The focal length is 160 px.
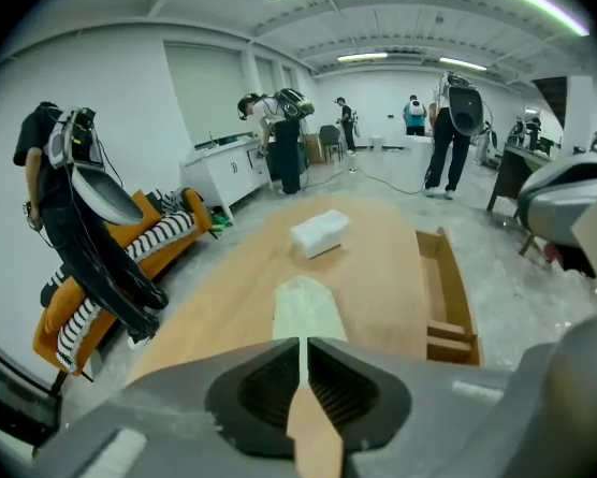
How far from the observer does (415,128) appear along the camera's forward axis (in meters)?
2.916

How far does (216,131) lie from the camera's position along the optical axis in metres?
2.019

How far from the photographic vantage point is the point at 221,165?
5.181ft

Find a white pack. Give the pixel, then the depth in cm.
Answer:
(319, 233), 35.5 cm

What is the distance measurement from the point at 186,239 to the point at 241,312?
118.4 centimetres

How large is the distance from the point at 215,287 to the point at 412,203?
5.714 feet

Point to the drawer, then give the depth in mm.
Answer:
(447, 289), 322 mm

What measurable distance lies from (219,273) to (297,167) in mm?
1844

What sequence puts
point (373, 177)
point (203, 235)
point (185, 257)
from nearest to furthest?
point (185, 257) < point (203, 235) < point (373, 177)

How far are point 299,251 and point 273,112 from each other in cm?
174.9

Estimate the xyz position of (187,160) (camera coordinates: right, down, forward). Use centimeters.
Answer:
(-119.5, -87.5, 150.1)

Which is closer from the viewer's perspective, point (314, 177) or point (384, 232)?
point (384, 232)

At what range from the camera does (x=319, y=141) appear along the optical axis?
3.163 meters

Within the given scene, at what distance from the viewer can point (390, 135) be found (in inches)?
153.89

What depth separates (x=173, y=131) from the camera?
1.407m

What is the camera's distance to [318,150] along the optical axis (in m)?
3.269

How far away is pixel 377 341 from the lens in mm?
202

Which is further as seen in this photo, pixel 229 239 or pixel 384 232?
pixel 229 239

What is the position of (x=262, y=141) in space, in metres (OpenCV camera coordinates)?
(-0.442, -1.217, 1.858)
